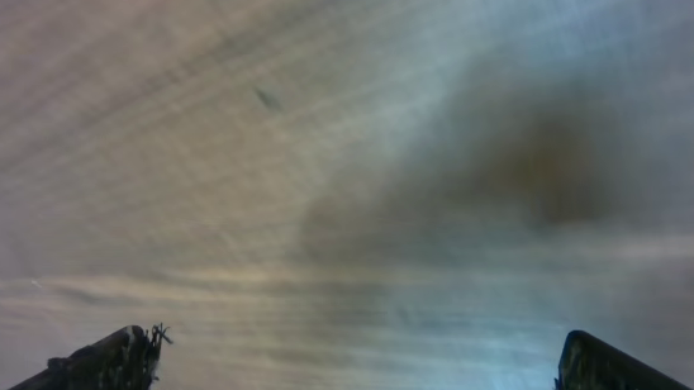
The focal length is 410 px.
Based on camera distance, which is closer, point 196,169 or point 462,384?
point 462,384

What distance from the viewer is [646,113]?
0.112 meters

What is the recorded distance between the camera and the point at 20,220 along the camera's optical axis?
0.225 metres

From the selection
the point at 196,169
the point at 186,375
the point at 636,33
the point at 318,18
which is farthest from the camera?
the point at 186,375

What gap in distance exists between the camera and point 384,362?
159mm

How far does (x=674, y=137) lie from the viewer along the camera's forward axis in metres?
0.111

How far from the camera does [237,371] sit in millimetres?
188

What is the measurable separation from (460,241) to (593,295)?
0.044 meters

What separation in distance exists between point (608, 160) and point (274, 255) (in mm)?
123

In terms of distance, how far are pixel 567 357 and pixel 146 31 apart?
18.7 centimetres

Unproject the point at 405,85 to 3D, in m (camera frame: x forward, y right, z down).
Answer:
(0.136, 0.020, -0.036)

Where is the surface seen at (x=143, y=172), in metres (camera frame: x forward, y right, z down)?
(0.186, -0.090, -0.010)

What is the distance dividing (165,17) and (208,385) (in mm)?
165

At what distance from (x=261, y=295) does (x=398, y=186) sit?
0.077 meters

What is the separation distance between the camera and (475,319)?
142 mm

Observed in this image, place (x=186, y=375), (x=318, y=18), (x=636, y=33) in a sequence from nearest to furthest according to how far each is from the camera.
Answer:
(x=636, y=33)
(x=318, y=18)
(x=186, y=375)

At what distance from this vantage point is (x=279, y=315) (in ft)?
0.568

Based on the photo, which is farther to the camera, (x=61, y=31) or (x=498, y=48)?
(x=61, y=31)

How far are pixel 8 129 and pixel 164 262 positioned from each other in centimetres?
11.2

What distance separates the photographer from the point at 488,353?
143 mm

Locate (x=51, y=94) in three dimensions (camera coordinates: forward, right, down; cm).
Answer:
(19.8, -13.9, -4.7)

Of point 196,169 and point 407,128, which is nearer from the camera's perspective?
point 407,128

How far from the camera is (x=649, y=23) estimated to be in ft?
0.356
